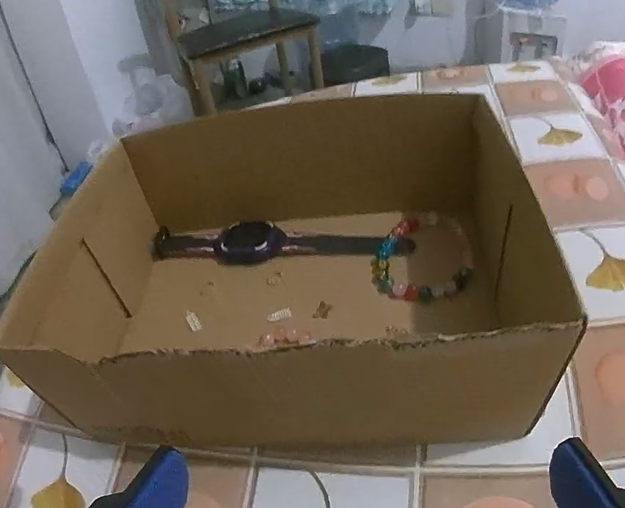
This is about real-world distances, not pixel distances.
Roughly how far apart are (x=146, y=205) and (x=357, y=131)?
0.201m

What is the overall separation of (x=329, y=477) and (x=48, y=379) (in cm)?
17.1

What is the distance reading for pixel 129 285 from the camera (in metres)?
0.357

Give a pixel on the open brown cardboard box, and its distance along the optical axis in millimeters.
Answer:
(298,382), 189 millimeters

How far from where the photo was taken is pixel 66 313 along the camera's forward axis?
0.901ft

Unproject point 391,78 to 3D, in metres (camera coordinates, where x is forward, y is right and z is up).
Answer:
(0.626, 0.109, 0.263)

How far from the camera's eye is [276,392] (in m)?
0.198

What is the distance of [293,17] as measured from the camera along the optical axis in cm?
127.8

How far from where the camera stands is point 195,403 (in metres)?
0.213

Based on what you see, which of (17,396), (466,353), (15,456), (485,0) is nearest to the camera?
(466,353)

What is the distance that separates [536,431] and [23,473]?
0.365 m

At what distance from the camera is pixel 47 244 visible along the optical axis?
0.862 ft

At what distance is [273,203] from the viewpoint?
0.396 metres

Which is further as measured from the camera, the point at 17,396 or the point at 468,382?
the point at 17,396

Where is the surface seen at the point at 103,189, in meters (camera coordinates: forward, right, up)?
(0.332, -0.167, 0.056)

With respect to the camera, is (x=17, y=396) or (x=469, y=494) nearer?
(x=469, y=494)

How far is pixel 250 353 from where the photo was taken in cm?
17.6

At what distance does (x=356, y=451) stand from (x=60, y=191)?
1721mm
